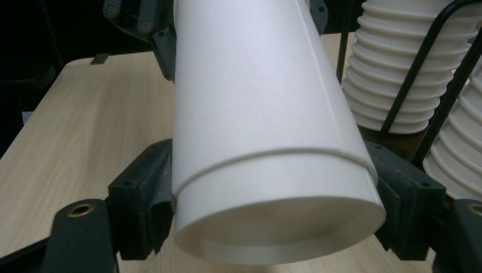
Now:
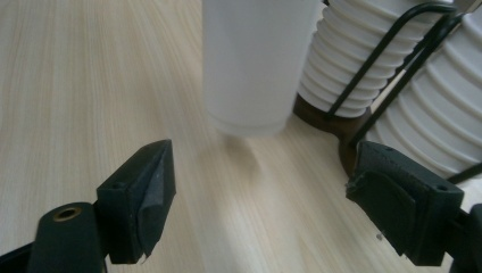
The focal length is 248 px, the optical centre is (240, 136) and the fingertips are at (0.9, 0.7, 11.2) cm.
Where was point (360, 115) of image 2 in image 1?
[423, 129]
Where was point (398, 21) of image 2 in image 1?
[435, 22]
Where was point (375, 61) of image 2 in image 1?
[422, 68]
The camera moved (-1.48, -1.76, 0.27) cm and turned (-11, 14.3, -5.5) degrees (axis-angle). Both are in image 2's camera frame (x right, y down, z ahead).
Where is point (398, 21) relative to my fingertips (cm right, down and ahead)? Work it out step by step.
Same point in image 1: (435, 22)
Lens distortion: small, but the shift is too small to rely on once the turn is undone
Estimated depth ≈ 17.4 cm
Right of the camera ≈ 11.2 cm
Down from the camera ≈ -8.2 cm
From the fingertips = (right, down, depth) − fingertips = (11.2, -8.2, 17.4) − (0.9, 0.7, 11.2) = (10.3, -8.9, 6.2) cm
Between the fingers? no
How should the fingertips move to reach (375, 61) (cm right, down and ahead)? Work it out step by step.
Same point in image 1: (422, 68)
Lens distortion: small
With the camera's turn undone = (422, 68) rotated by (11, -14.3, 5.5) degrees = (355, 41)
Parallax in x = 355 − 375 = -20 px
Pixels from centre = 355 − 240 = 115 px
Depth = (focal length × move right − pixels from centre × move ahead) ÷ parallax = (248 × (-1.48) − 115 × 0.27) ÷ (-20) = (-367.04 − 31.05) ÷ (-20) = -398.09 ÷ (-20) = 19.9 cm
Right of the camera = (x − centre x) × depth ÷ focal length = (375 − 240) × 19.9 ÷ 248 = 10.8 cm
Down from the camera = (y − centre y) × depth ÷ focal length = (61 − 136) × 19.9 ÷ 248 = -6.0 cm
From the fingertips = (right, down, depth) − fingertips = (10.8, -6.0, 19.9) − (0.9, 0.7, 11.2) = (9.9, -6.7, 8.7) cm
Between the fingers? no
